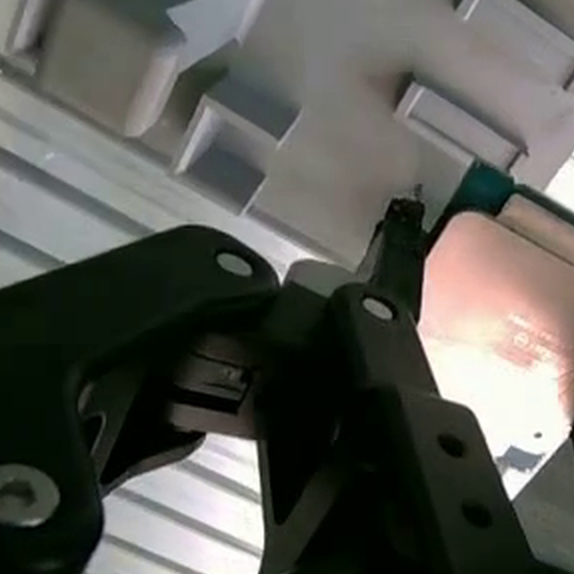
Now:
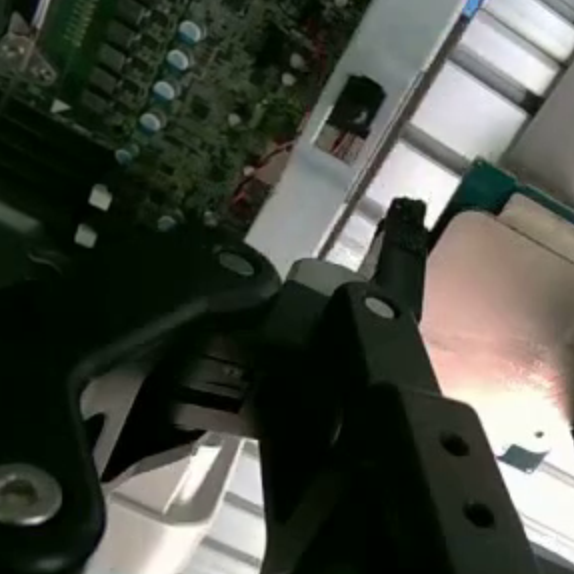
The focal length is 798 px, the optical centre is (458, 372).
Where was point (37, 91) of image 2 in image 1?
out of view
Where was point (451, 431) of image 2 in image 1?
on the gripper
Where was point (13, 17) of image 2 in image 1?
out of view
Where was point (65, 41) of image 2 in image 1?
out of view
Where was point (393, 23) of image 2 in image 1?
out of view
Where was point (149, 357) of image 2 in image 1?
on the gripper
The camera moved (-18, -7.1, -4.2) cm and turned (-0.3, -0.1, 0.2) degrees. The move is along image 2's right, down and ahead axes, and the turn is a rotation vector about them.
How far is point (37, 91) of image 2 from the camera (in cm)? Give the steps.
In image 1: out of view, so can't triangulate
Estimated depth ≈ 31.9 cm
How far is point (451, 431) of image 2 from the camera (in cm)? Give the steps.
In image 1: it moves with the camera, so can't triangulate
Estimated depth ≈ 8.7 cm
